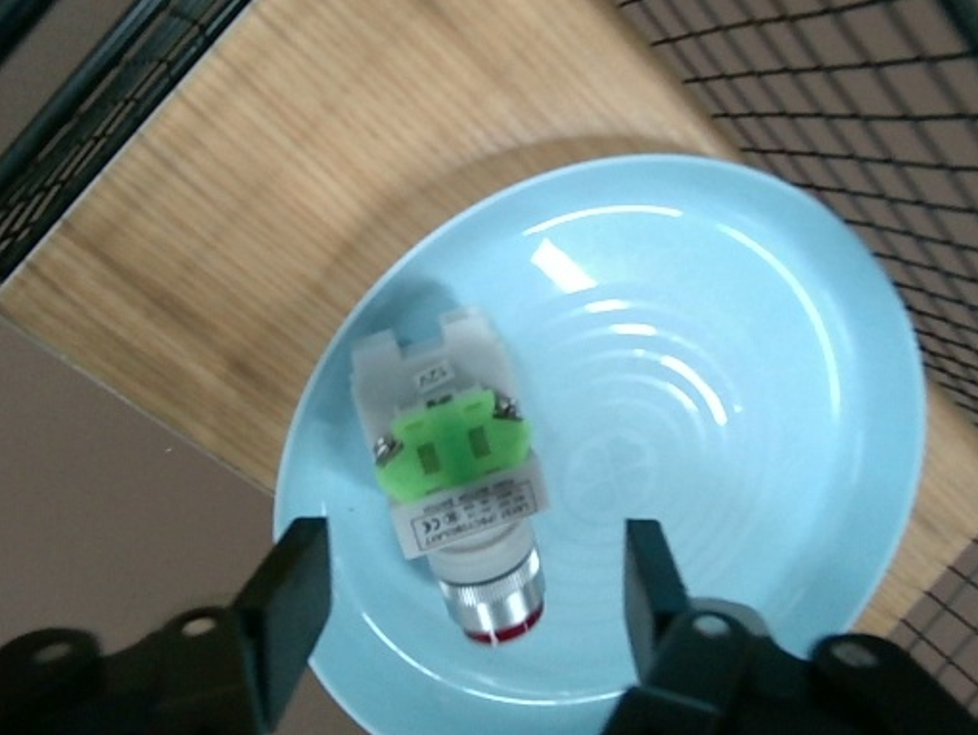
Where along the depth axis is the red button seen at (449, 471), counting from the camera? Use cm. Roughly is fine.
16 cm
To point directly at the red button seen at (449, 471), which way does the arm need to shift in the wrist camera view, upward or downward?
up
